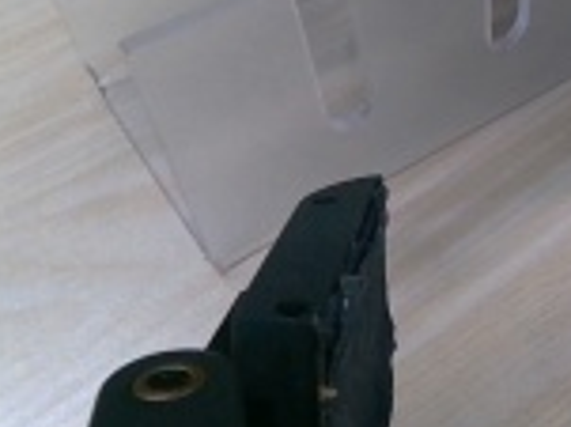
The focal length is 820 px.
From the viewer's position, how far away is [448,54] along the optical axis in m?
0.155

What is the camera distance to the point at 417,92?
0.520 ft

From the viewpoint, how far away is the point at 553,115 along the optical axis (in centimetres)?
19.5

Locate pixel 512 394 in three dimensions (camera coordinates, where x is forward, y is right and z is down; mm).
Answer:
(158, 45, 36)

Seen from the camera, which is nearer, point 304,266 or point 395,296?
point 304,266

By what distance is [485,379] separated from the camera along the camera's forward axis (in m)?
0.161

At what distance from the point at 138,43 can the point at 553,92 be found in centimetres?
11.9

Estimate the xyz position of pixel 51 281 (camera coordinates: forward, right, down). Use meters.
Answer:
(0.190, -0.047, 0.014)

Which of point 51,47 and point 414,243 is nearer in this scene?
point 414,243

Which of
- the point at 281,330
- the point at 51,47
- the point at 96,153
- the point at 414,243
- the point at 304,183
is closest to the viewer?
the point at 281,330

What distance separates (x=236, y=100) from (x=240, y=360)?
6.3cm

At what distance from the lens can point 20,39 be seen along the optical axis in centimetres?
23.2

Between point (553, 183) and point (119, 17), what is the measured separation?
10.5 centimetres

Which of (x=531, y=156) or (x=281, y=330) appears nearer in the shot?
(x=281, y=330)

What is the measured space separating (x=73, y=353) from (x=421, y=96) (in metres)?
0.087

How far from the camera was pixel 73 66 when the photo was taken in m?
0.225

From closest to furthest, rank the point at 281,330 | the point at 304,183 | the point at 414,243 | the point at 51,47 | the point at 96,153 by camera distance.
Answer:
the point at 281,330 → the point at 304,183 → the point at 414,243 → the point at 96,153 → the point at 51,47

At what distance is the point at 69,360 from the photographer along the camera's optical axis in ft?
0.586

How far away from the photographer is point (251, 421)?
7.8 centimetres

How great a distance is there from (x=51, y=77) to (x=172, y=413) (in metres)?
0.168

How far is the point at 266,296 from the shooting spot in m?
0.080

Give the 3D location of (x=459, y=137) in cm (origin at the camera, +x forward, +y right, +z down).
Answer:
(18.4, 4.0, -1.7)

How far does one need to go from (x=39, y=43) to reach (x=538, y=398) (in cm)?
15.6
